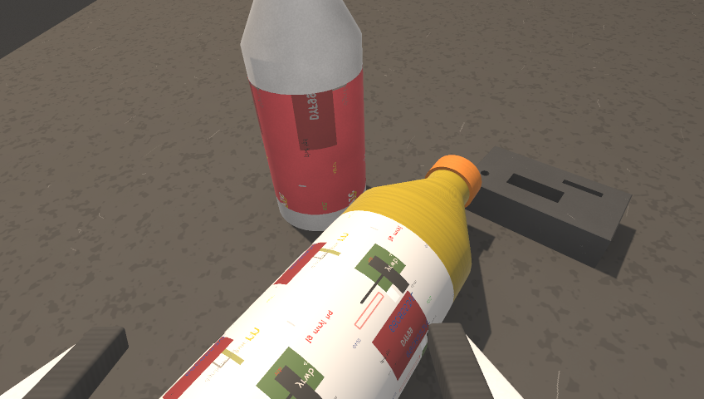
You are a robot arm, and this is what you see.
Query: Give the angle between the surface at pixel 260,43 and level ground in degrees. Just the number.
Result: 61
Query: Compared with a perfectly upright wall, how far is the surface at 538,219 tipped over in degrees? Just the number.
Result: 0
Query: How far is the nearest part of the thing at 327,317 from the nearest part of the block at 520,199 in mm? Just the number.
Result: 11
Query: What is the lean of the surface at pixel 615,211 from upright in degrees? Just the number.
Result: 90
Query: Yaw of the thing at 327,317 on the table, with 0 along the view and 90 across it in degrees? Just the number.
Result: 37
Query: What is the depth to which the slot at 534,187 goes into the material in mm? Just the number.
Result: 9
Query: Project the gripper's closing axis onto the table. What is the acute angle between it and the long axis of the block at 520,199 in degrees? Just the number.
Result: 40
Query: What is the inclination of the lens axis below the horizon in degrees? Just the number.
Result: 42
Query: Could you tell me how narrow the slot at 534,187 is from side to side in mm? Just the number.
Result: 11
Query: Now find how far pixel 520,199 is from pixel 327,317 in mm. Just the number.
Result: 152
